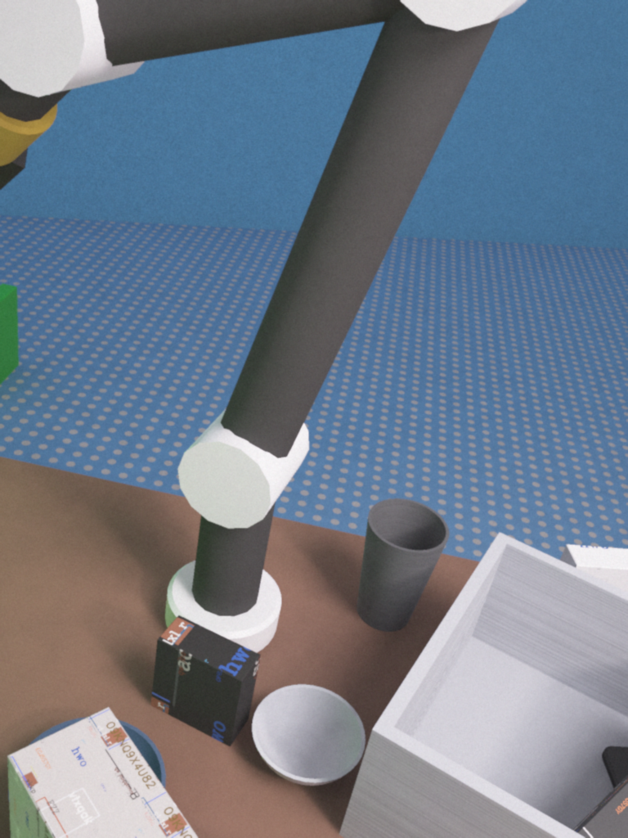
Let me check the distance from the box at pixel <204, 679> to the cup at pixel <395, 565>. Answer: 19.8 centimetres
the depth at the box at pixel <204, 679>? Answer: 64.2 centimetres
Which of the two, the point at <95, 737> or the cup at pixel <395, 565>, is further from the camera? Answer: the cup at pixel <395, 565>
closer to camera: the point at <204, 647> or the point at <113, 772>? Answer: the point at <113, 772>
